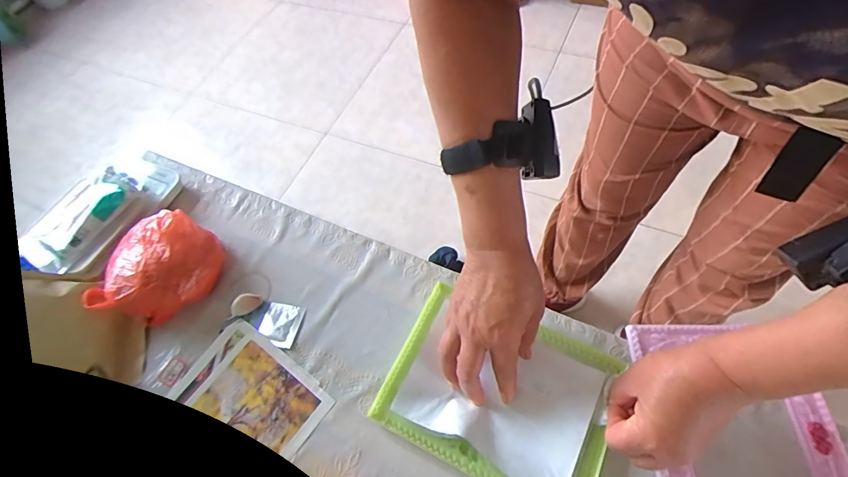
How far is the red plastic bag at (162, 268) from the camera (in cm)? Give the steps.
Endpoints: (180, 209), (110, 309)
True span ≈ 14.7 cm
Apparent span = √((180 - 110)² + (309 - 209)²) = 122 px
Focal length ≈ 420 px
Depth = focal length × true span / apparent span = 420 × 14.7 / 122 = 50.6 cm
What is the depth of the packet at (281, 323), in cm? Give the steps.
Endpoints: (290, 305), (279, 348)
True span ≈ 5.2 cm
Apparent span = √((290 - 279)² + (348 - 305)²) = 44 px
Depth = focal length × true span / apparent span = 420 × 5.2 / 44 = 49.6 cm
